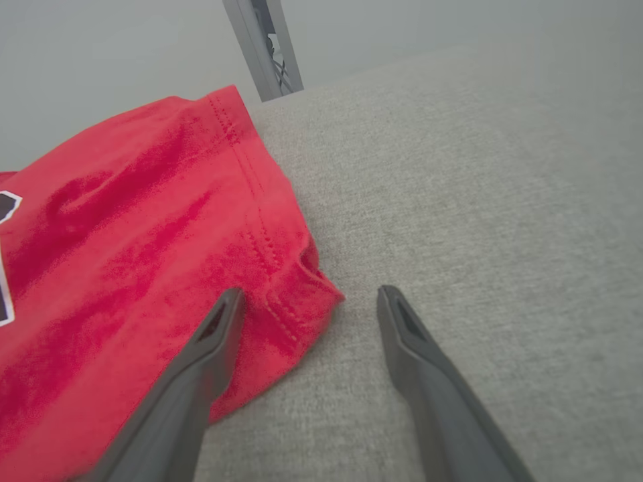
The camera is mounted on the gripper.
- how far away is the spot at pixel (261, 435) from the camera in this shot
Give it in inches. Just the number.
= 3.3
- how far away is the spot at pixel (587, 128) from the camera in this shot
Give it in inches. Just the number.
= 5.4
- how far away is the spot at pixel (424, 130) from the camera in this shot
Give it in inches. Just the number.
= 6.4
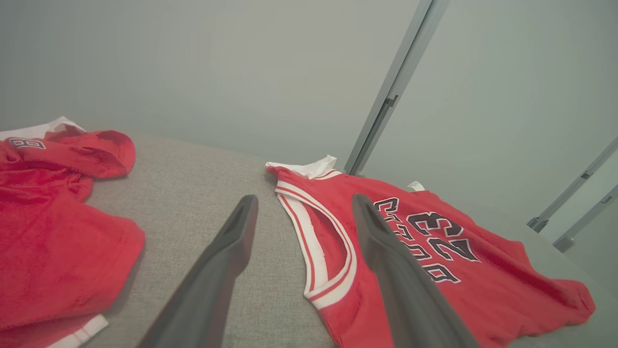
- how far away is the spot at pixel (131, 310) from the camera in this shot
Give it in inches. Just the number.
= 6.2
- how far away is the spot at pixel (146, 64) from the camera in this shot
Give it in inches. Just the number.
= 20.4
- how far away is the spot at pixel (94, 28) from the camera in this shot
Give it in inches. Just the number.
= 18.3
